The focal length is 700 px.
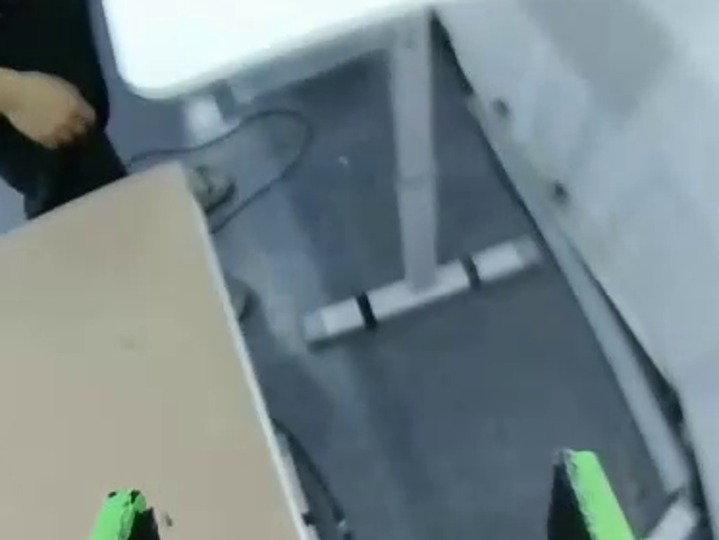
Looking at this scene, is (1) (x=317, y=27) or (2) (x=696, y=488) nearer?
(1) (x=317, y=27)

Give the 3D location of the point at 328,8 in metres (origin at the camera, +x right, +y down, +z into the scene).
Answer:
(-0.024, -0.240, 0.613)

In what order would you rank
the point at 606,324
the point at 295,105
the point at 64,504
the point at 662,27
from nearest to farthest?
the point at 64,504 → the point at 662,27 → the point at 606,324 → the point at 295,105

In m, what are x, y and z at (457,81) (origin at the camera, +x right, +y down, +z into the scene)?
(0.257, -0.478, 1.730)

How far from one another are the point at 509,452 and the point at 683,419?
1.160ft

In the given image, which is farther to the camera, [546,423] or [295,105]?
[295,105]

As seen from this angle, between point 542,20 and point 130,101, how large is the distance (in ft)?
3.777

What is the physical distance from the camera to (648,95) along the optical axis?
882 millimetres

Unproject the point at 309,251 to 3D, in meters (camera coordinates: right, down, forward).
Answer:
(-0.112, -0.042, 1.574)

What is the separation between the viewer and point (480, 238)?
1.522 metres

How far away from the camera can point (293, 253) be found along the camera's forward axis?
5.160 feet

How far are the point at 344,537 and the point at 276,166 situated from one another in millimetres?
888

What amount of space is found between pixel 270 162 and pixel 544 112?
70.4 cm

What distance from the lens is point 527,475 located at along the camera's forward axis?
4.260 ft

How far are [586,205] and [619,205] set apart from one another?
15.2 centimetres

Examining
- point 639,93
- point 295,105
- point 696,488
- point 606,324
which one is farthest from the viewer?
point 295,105

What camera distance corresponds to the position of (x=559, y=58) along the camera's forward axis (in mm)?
1115

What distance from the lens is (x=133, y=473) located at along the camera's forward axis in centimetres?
43.5

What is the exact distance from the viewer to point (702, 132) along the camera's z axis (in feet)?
2.566

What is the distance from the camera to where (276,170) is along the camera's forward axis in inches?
66.39

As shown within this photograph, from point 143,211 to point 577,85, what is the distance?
819 mm

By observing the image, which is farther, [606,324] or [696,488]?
[606,324]

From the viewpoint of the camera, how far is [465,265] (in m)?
1.492
